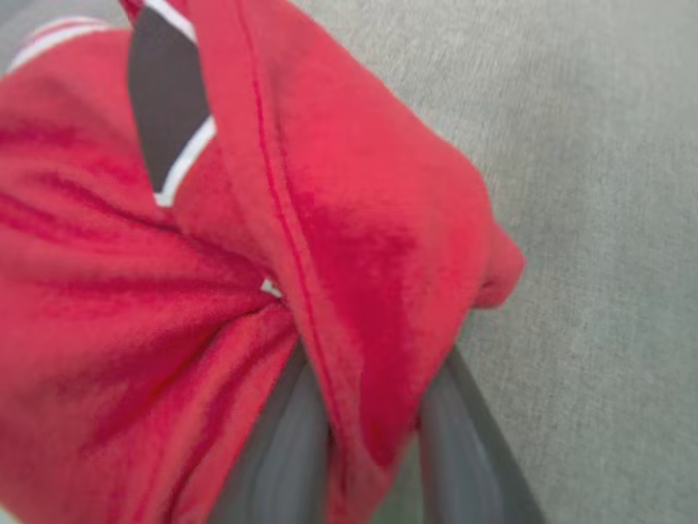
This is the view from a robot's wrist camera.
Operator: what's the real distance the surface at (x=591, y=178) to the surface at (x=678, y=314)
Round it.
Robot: 0.07 m
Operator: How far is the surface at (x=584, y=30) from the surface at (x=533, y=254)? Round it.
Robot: 0.18 m
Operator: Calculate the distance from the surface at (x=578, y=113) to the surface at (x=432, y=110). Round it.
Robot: 0.08 m
